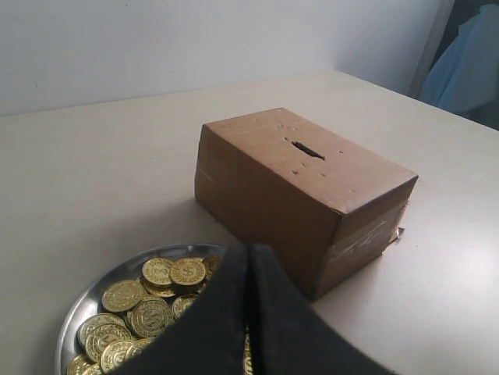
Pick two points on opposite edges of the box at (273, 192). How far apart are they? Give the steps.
Real span ≈ 22.8 cm
Endpoints: (198, 155), (385, 247)
Apparent span = √((385 − 198)² + (247 − 155)²) = 208 px
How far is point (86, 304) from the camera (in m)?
0.316
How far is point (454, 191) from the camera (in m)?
0.574
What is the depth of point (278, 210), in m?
0.356
